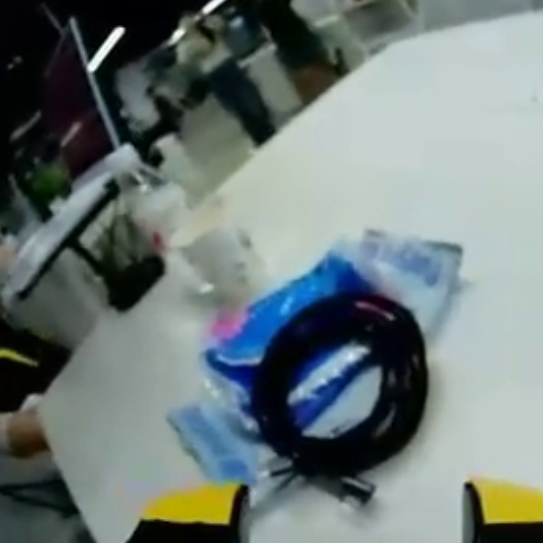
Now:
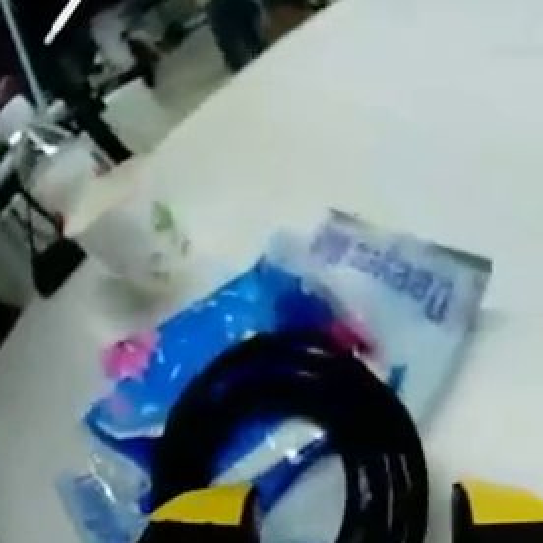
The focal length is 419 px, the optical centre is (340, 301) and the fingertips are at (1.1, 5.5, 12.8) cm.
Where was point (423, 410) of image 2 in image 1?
[426, 331]
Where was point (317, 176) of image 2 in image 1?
[355, 203]
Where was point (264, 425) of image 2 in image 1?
[328, 351]
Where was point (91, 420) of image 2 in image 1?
[210, 355]
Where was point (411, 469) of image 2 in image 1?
[419, 361]
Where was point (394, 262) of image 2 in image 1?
[406, 254]
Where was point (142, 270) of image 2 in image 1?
[229, 276]
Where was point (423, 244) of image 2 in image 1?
[423, 242]
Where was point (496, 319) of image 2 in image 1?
[472, 285]
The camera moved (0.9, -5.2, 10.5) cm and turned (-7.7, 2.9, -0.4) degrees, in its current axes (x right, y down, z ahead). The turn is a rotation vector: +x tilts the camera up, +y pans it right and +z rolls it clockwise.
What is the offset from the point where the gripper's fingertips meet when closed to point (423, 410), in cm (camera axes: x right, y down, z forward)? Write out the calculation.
In image 1: (426, 331)
Lens distortion: small
Corrected for the turn = (426, 331) rotated by (7.7, -2.9, 0.4) degrees = (404, 275)
Shift in y = 275 - 410 = -135 px
Pixels from centre = 275 - 301 = -26 px
Depth = (focal length × move down - pixels from centre × move ahead) / shift = (419 × (-5.2) - (-26) × 10.5) / (-135) = (-2178.8 - (-273)) / (-135) = -1905.8 / (-135) = 14.1 cm
Right of the camera ≈ 2.9 cm
Down from the camera ≈ 3.8 cm
From the fingertips = (right, down, depth) - fingertips = (2.9, 3.8, 14.1) - (1.1, 5.5, 12.8) = (1.8, -1.7, 1.3) cm
Would the fingertips close on that exact spot? maybe
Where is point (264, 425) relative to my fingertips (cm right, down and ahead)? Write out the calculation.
In image 1: (328, 351)
Lens distortion: small
Corrected for the turn = (328, 351) rotated by (7.7, -2.9, 0.4) degrees = (307, 294)
Shift in y = 294 - 425 = -131 px
Pixels from centre = 294 - 301 = -7 px
Depth = (focal length × move down - pixels from centre × move ahead) / shift = (419 × (-5.2) - (-7) × 10.5) / (-131) = (-2178.8 - (-73.5)) / (-131) = -2105.3 / (-131) = 16.1 cm
Right of the camera ≈ -3.0 cm
Down from the camera ≈ 5.0 cm
From the fingertips = (right, down, depth) - fingertips = (-3.0, 5.0, 16.1) - (1.1, 5.5, 12.8) = (-4.1, -0.5, 3.3) cm
Would the fingertips close on that exact spot? no
